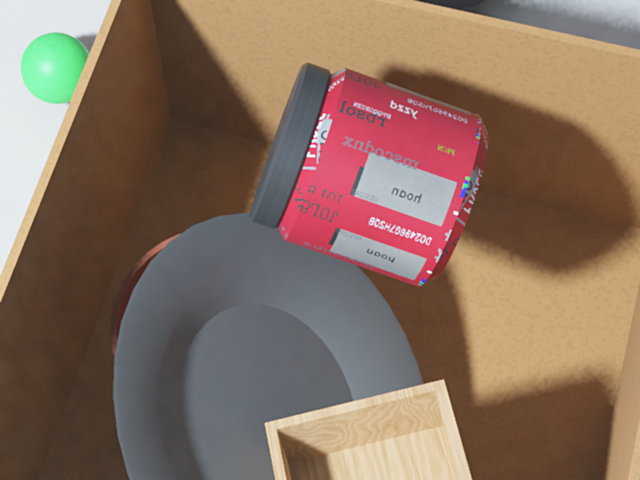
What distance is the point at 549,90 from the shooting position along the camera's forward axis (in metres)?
0.847

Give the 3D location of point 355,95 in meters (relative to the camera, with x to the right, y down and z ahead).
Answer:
(0.017, -0.067, 0.763)

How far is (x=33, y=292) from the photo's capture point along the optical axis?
791 mm

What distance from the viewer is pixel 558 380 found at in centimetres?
90.3

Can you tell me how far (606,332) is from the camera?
91.6 cm

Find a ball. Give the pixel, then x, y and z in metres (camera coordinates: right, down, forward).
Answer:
(53, 66), at (-0.156, -0.101, 0.957)

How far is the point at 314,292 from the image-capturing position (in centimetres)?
82.6

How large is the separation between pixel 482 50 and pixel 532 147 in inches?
3.50

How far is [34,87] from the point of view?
3.167 feet

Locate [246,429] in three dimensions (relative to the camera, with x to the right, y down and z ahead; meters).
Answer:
(-0.035, 0.090, 0.778)

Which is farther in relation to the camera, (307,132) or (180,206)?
(180,206)

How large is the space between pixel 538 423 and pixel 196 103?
0.271m

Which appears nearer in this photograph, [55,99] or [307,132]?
[307,132]

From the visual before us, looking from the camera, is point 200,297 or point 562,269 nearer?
point 200,297

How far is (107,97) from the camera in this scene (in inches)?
32.96

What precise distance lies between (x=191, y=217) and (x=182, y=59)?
9.5 cm

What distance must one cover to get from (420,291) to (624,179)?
0.427 feet

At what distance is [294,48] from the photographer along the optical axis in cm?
87.7
